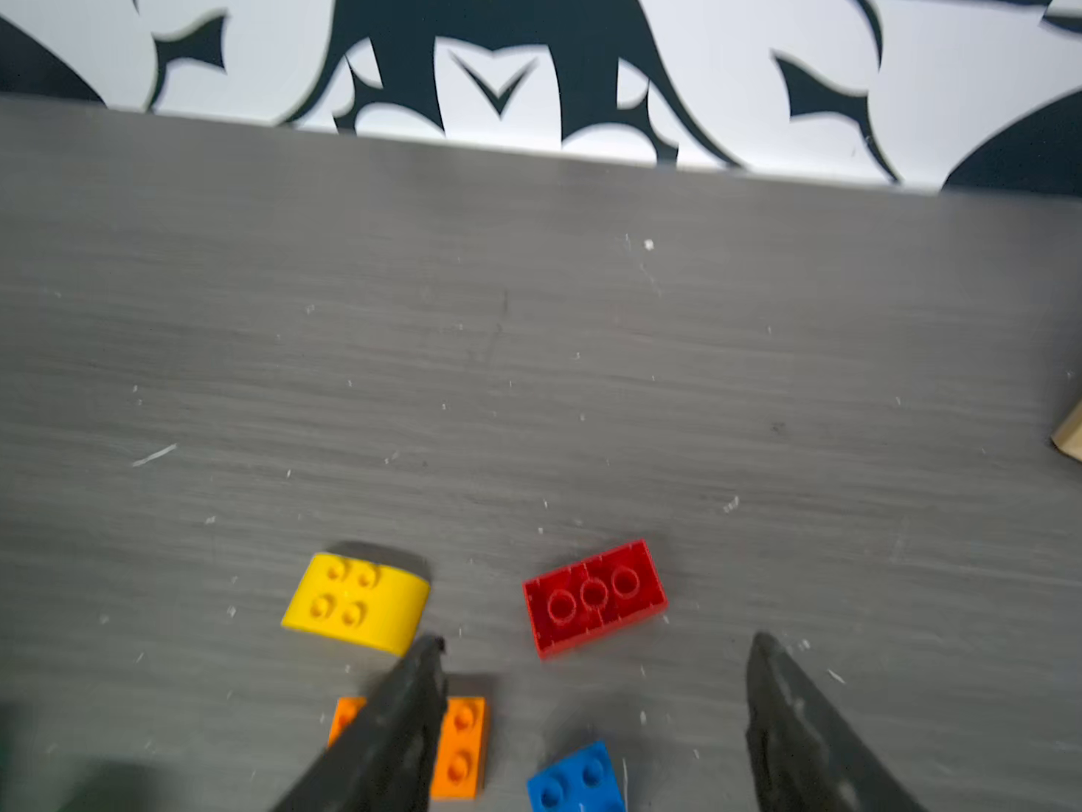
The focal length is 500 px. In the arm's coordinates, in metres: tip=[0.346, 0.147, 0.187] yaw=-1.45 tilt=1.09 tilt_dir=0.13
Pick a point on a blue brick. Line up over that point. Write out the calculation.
Blue brick: pixel (577, 776)
Going straight down, the gripper lands at: (612, 716)
Gap right in the image ~ -0.012 m
Gap up in the image ~ -0.020 m
Image right, in the arm's axes = (cos(yaw), sin(yaw)) = (cos(-1.45), sin(-1.45)) = (0.121, -0.993)
Image up, in the arm's axes = (-sin(yaw), cos(yaw)) = (0.993, 0.121)
Move = gap right * image right + gap up * image up = -0.012 * (0.121, -0.993) + (-0.020) * (0.993, 0.121) = (-0.021, 0.009) m
Goal = tip + move = (0.346, 0.147) + (-0.021, 0.009) = (0.325, 0.156) m
Length of the move = sqrt((-0.021)**2 + 0.009**2) = 0.023 m
Lined up already (within 0.02 m)? 0.023 >= 0.02, so no
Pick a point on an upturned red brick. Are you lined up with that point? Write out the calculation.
Upturned red brick: pixel (594, 596)
Going straight down, the gripper lands at: (612, 716)
Gap right in the image ~ -0.008 m
Gap up in the image ~ 0.042 m
Image right, in the arm's axes = (cos(yaw), sin(yaw)) = (cos(-1.45), sin(-1.45)) = (0.121, -0.993)
Image up, in the arm's axes = (-sin(yaw), cos(yaw)) = (0.993, 0.121)
Move = gap right * image right + gap up * image up = -0.008 * (0.121, -0.993) + 0.042 * (0.993, 0.121) = (0.041, 0.013) m
Goal = tip + move = (0.346, 0.147) + (0.041, 0.013) = (0.387, 0.160) m
Length of the move = sqrt(0.041**2 + 0.013**2) = 0.043 m
Lined up (within 0.02 m)? 0.043 >= 0.02, so no
